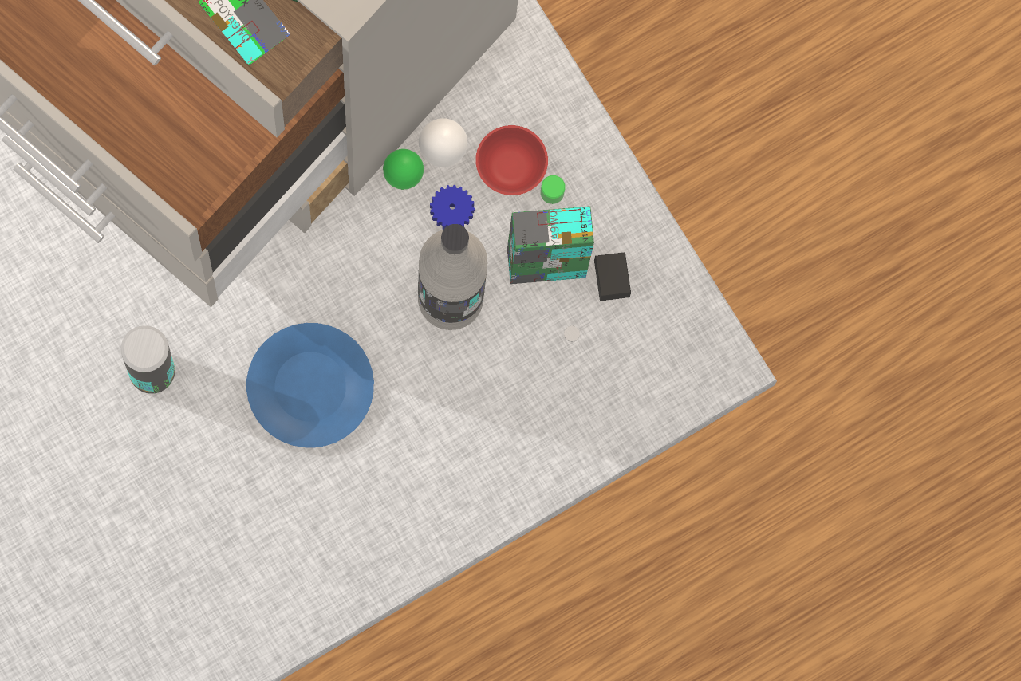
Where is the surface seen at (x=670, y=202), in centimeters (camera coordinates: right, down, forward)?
(22.3, -19.3, 512.1)

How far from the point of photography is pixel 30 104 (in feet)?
12.42

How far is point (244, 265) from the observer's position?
410.1cm

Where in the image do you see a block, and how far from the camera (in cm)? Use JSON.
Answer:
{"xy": [612, 276], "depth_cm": 423.3}

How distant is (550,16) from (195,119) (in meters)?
1.36

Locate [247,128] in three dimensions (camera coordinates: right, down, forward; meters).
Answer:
(-0.278, -0.224, 3.885)

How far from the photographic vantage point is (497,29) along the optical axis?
4270mm

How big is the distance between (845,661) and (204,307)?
1206mm

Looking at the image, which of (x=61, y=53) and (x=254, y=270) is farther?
(x=254, y=270)

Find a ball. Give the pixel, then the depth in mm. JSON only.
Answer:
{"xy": [403, 169], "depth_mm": 4230}

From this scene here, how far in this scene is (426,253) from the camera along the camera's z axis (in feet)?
13.29

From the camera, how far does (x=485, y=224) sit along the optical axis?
14.001ft

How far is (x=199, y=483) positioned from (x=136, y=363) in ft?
0.61

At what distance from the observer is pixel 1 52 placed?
3.89m

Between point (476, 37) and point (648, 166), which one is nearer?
point (476, 37)

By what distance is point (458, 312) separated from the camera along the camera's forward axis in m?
4.15

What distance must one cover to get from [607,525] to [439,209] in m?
0.90

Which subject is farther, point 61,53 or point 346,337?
point 346,337

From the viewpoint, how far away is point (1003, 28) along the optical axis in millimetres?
5188
